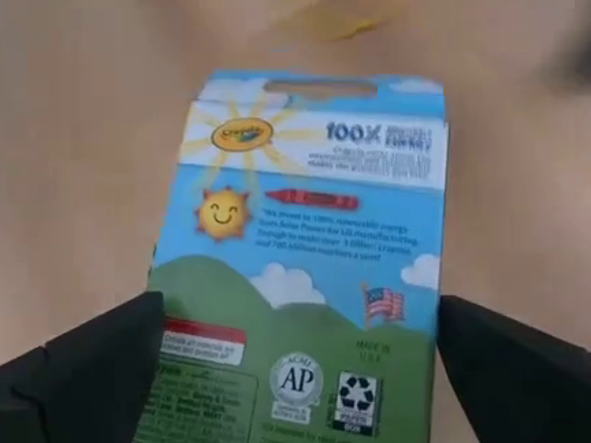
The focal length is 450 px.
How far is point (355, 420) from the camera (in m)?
0.094
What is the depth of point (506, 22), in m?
0.152
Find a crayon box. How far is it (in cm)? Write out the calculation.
Location: (301, 260)
Endpoints: (153, 267), (438, 285)
Apparent size = √((438 - 153)² + (285 - 267)²) = 286 px
True size ≈ 6.8 cm
Distance = focal length × true size / apparent size = 450 × 6.8 / 286 = 10.7 cm
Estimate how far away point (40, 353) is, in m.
0.072
